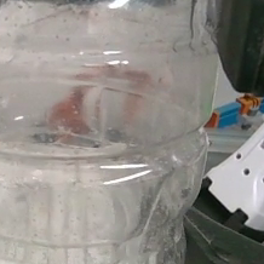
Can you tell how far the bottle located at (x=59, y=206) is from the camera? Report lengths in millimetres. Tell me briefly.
Close to 84 mm.
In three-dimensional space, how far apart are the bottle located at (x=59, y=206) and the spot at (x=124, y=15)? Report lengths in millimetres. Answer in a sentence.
It's about 35 mm.
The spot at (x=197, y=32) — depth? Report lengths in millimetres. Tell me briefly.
90 mm, roughly.
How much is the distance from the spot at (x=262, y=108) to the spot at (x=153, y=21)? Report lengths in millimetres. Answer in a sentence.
I get 769 mm.
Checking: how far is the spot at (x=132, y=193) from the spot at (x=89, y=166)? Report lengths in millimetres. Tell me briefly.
~11 mm
